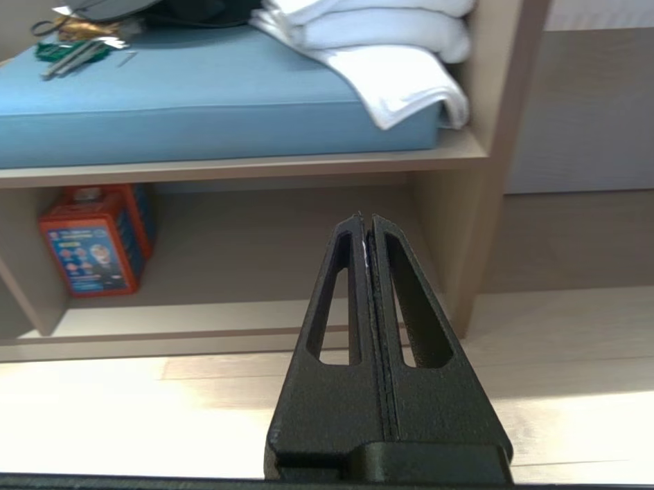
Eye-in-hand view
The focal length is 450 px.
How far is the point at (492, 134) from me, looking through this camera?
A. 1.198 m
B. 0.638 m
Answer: B
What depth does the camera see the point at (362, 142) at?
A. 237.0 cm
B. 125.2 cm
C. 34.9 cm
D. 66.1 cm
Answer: D
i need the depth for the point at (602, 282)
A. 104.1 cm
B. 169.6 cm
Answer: A
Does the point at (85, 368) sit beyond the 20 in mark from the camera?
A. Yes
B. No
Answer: A
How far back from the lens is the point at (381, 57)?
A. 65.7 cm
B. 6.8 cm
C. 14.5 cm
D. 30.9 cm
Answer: A
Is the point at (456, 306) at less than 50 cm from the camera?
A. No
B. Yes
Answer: A
